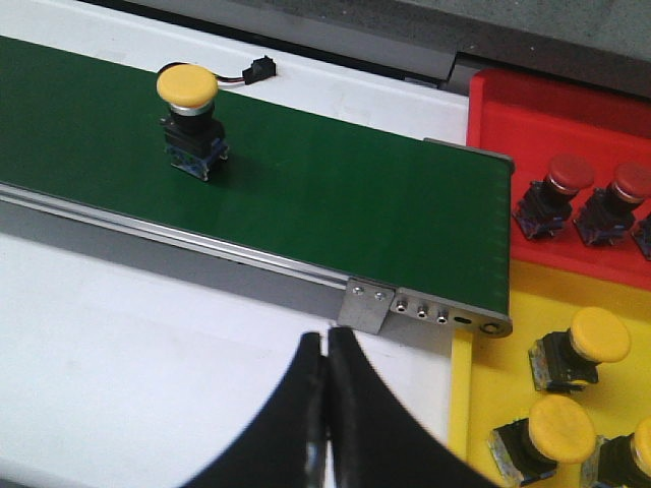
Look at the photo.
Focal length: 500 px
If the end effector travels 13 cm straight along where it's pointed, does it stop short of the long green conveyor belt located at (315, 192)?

yes

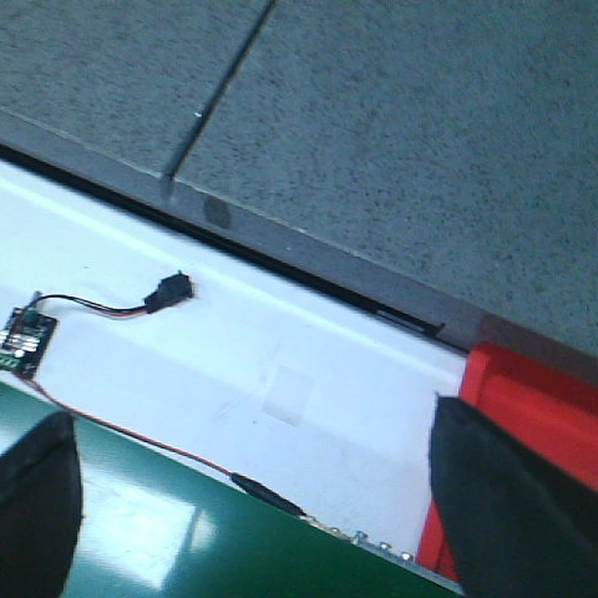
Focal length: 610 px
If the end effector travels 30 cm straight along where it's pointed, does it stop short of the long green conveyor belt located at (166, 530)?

no

